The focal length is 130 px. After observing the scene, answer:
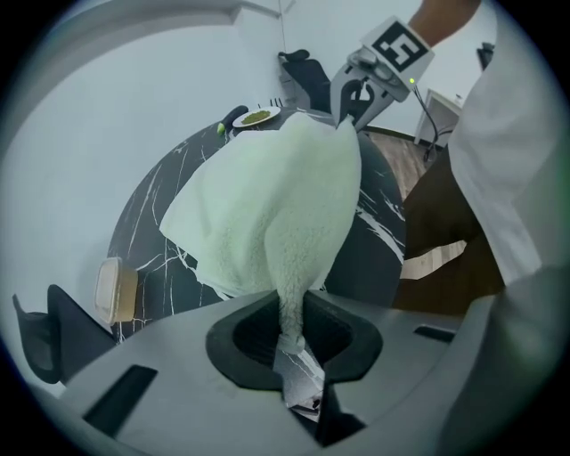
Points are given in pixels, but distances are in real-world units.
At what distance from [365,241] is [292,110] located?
0.423 m

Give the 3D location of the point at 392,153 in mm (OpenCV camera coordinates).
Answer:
(1118, -784, 1109)

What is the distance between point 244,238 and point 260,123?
0.355m

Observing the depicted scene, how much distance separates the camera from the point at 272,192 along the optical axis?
0.152m

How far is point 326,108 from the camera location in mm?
883

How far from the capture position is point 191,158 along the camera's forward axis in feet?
1.003

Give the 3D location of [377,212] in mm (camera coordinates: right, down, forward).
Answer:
(107, -18, 142)

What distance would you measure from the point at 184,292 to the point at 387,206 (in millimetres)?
277

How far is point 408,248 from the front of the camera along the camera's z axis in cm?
31.1

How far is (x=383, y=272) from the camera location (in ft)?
0.368

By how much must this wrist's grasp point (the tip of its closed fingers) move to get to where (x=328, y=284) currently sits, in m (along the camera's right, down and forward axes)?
(0.031, 0.001, 0.009)

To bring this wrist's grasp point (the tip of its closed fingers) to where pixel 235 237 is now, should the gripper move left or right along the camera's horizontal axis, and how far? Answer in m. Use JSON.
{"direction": "left", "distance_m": 0.064}

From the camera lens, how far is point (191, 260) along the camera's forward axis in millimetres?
156

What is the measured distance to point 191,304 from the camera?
0.128m

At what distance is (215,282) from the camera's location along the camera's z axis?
0.440 feet

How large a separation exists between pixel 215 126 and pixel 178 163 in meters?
0.213

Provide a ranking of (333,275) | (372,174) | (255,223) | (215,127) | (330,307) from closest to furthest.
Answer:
(330,307) → (333,275) → (255,223) → (372,174) → (215,127)

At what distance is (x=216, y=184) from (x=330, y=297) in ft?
0.711

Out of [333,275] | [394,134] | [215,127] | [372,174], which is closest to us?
[333,275]

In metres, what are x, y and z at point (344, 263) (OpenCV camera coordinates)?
(0.056, 0.036, 0.124)

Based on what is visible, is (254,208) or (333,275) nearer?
(333,275)

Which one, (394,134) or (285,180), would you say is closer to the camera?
(285,180)

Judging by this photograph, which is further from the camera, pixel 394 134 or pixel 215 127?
pixel 394 134

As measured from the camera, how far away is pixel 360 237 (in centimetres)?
13.3

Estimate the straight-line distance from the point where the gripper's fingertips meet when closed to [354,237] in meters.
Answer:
0.081

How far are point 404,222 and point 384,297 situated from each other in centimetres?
9.2

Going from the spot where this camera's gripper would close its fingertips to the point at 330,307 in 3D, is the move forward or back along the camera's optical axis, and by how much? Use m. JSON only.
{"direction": "back", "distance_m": 0.034}
